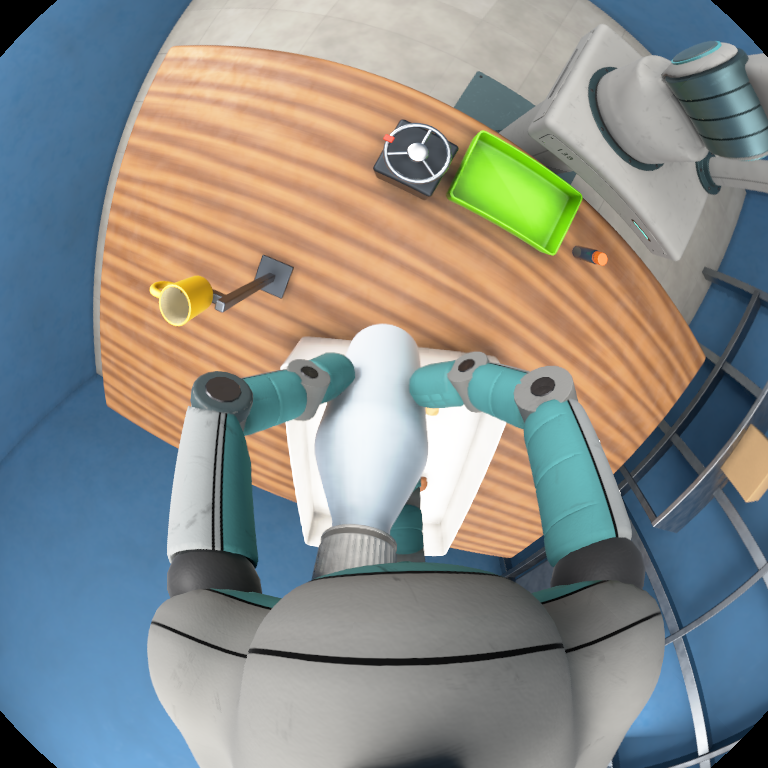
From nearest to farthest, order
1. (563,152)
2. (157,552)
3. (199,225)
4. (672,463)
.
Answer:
(563,152) → (199,225) → (157,552) → (672,463)

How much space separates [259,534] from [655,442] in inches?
91.74

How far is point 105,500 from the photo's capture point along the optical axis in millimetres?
1025

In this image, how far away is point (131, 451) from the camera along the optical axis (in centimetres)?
132.9

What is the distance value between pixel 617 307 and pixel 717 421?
4.323 feet

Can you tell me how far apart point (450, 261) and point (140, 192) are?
2.317ft

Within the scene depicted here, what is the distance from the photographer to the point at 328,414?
0.448ft

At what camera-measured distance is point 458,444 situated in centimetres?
73.5

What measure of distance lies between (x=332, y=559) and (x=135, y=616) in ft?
5.13

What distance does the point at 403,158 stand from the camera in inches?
14.32

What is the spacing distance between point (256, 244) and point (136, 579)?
150.5cm

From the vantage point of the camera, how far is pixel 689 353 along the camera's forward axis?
1.876ft

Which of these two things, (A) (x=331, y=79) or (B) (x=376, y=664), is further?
(A) (x=331, y=79)

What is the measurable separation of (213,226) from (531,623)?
0.68 metres

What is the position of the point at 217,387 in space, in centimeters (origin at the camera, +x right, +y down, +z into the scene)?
(-5.5, 0.1, 9.0)

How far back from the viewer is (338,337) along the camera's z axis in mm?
607

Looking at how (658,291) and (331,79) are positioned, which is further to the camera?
(658,291)

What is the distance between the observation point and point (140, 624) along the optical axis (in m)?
0.70

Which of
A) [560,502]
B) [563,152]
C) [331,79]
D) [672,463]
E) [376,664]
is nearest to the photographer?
[376,664]

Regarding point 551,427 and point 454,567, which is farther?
point 551,427

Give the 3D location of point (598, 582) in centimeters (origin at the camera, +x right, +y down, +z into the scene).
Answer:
(4.1, 3.7, 3.8)

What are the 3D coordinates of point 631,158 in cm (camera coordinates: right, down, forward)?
(35.2, -32.1, 24.1)

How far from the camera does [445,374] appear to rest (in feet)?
0.43
